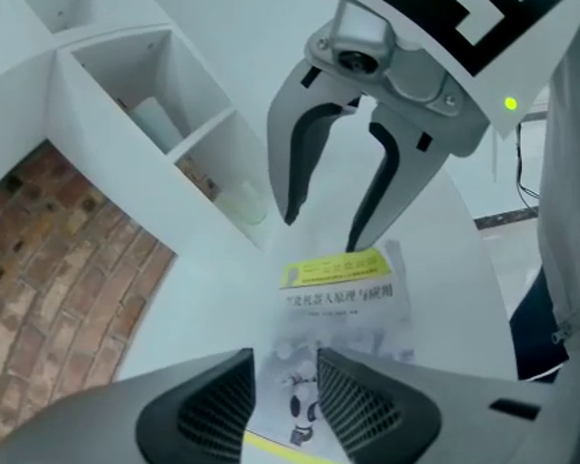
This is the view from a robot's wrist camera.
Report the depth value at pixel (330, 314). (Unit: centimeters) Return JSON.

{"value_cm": 22.6}

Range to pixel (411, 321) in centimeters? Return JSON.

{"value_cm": 17.3}

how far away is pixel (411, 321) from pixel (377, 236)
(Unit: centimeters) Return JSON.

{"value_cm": 11.6}

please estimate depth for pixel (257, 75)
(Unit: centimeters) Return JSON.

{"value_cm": 39.3}

